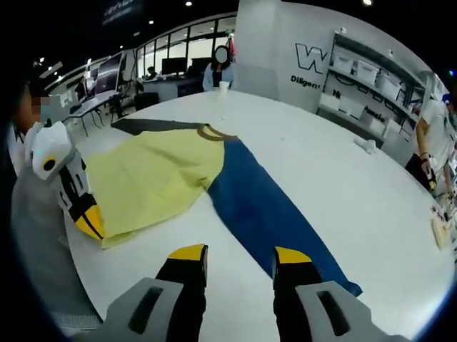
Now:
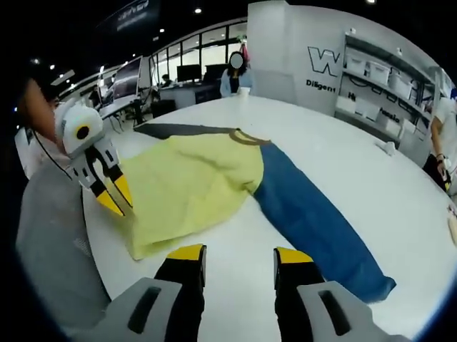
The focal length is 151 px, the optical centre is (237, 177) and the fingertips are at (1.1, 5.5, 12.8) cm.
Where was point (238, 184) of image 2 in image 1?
[193, 180]
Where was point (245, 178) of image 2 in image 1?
[201, 174]
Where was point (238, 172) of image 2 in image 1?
[196, 168]
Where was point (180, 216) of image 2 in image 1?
[139, 209]
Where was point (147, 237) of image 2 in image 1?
[111, 230]
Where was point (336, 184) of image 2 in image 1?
[301, 182]
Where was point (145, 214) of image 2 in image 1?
[109, 208]
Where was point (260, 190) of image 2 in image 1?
[214, 186]
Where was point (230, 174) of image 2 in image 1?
[188, 170]
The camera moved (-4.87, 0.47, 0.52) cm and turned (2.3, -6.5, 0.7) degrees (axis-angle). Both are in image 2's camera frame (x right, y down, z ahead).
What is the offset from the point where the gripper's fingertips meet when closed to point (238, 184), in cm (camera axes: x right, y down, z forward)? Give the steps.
Same point in image 1: (193, 180)
Lens distortion: small
Corrected for the turn = (193, 180) rotated by (-2.3, 6.5, -0.7) degrees = (211, 186)
Shift in x = 211 - 238 = -27 px
Pixels from centre = 211 - 237 = -26 px
Depth = (focal length × move right - pixels from centre × move ahead) / shift = (151 × (-4.87) - (-26) × 0.52) / (-27) = (-735.37 - (-13.52)) / (-27) = -721.85 / (-27) = 26.7 cm
Right of the camera = (x - centre x) × depth / focal length = (238 - 237) × 26.7 / 151 = 0.2 cm
Down from the camera = (y - centre y) × depth / focal length = (184 - 177) × 26.7 / 151 = 1.2 cm
From the fingertips = (right, down, depth) - fingertips = (0.2, 1.2, 26.7) - (1.1, 5.5, 12.8) = (-0.9, -4.3, 13.9) cm
Is that point where the fingertips would close? no
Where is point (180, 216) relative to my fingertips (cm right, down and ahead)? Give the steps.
Same point in image 1: (139, 209)
Lens distortion: too large to triangulate
Estimated depth ≈ 21.9 cm
Right of the camera ≈ -8.9 cm
Down from the camera ≈ 6.0 cm
From the fingertips = (right, down, depth) - fingertips = (-8.9, 6.0, 21.9) - (1.1, 5.5, 12.8) = (-10.0, 0.5, 9.1) cm
Is that point where the fingertips would close? no
